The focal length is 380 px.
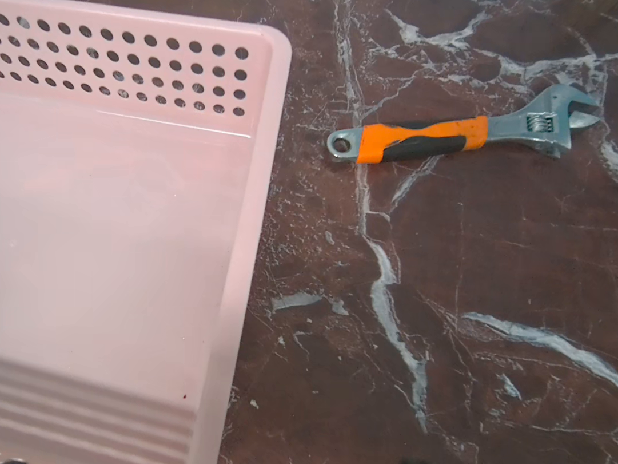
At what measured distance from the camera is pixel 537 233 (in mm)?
316

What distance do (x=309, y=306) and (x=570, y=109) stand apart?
250mm

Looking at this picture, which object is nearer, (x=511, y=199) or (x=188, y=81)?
(x=188, y=81)

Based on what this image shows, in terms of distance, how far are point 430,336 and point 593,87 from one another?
24.9 cm

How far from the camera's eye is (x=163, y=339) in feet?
0.745

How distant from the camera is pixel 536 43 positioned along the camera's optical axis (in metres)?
0.396

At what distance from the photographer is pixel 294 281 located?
0.264 metres

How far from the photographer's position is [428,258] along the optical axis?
0.291 m

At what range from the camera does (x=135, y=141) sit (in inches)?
11.04

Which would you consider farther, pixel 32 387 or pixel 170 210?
pixel 170 210

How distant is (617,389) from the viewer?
279 mm

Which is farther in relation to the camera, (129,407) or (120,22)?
(120,22)

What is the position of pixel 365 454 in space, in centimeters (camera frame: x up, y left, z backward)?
(-12.0, -3.0, -23.0)

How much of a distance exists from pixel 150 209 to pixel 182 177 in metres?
0.034

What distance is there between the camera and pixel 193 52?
244 mm

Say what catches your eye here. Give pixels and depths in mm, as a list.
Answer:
- orange-handled wrench (445,135): 319 mm

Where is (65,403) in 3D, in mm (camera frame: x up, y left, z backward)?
(-97, 146, -200)

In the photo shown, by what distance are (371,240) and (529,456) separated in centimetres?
14.6
